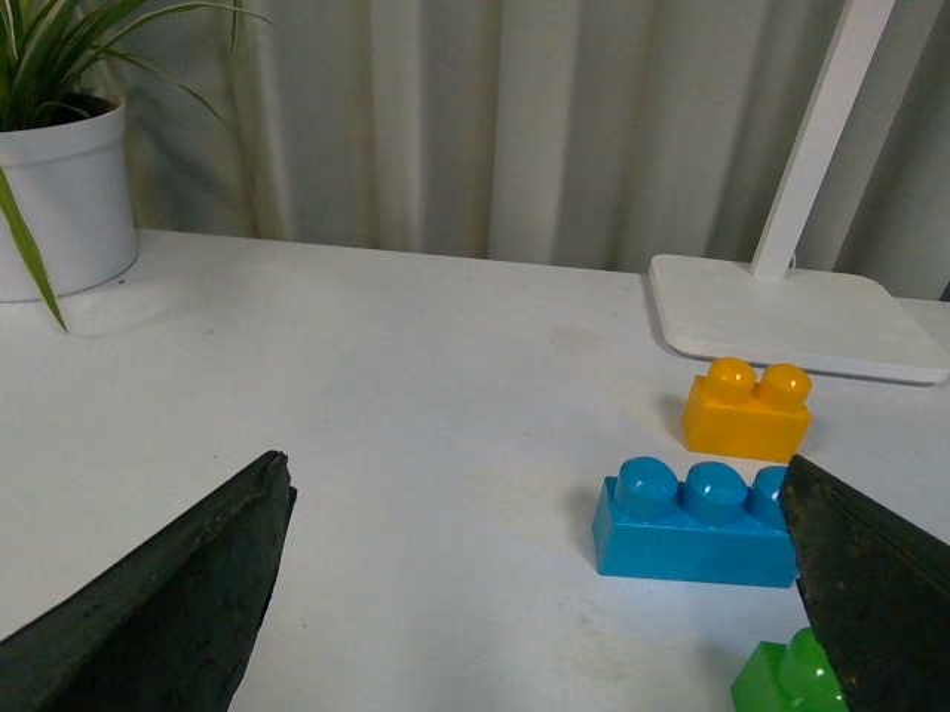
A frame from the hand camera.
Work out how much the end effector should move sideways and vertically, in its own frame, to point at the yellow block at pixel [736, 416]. It's 148 millimetres to the right and 138 millimetres down.
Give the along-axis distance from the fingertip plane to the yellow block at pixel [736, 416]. About 213 millimetres.
